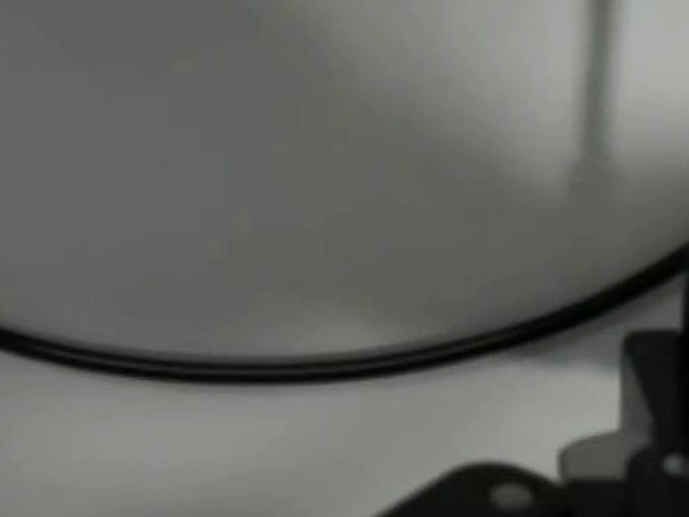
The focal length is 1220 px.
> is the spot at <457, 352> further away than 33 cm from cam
no
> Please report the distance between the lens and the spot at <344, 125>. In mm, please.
It's roughly 190 mm from the lens.
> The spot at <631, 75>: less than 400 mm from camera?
yes
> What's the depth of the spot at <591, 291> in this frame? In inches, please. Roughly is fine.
About 7 in.
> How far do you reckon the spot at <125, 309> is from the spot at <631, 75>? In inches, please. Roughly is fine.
Roughly 4 in in a straight line.
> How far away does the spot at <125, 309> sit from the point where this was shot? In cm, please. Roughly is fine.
The spot at <125, 309> sits about 21 cm away.
